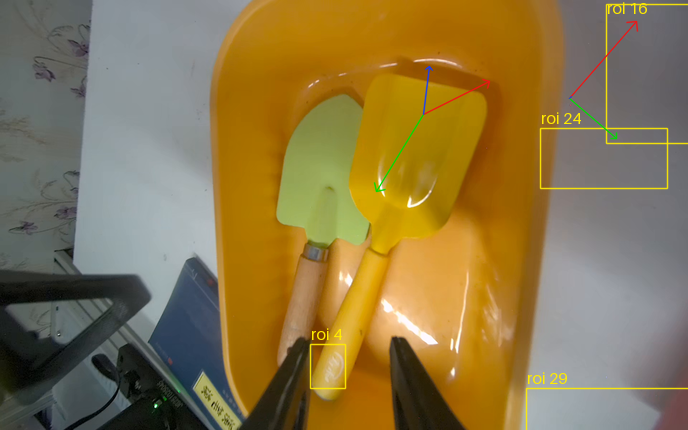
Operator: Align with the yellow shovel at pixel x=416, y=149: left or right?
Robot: Right, I think.
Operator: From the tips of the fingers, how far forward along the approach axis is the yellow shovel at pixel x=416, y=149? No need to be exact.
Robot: Estimated 75 mm.
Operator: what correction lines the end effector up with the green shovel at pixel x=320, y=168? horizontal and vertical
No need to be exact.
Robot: Correction is 18 mm left and 38 mm up.
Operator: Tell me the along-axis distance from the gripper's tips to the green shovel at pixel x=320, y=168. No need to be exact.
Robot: Still 108 mm.
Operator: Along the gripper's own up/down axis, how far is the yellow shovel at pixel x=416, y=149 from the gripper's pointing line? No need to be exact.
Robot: 58 mm up in the tool frame.
